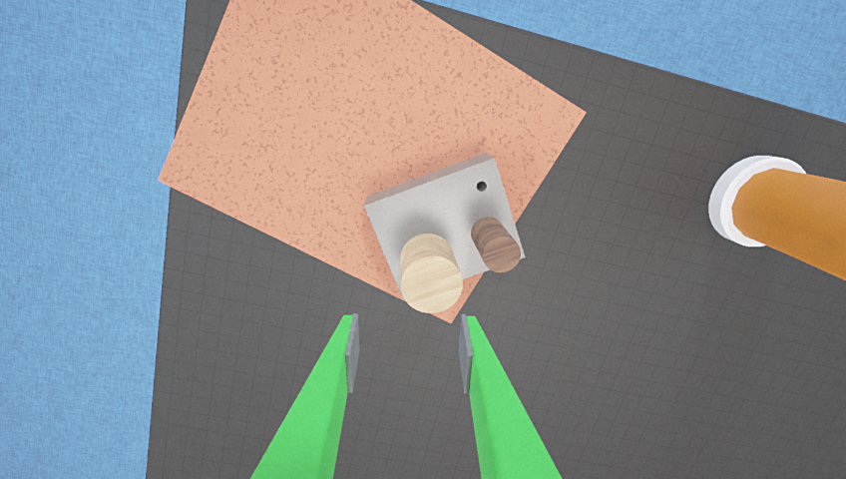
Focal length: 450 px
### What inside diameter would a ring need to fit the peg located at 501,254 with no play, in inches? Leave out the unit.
1.2

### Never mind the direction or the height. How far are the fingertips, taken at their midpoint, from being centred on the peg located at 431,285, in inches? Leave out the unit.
3.4

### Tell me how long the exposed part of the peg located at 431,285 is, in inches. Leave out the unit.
2.4

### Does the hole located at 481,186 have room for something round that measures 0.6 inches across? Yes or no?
no

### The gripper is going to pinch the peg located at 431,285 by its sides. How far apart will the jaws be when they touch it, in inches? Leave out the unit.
2.0

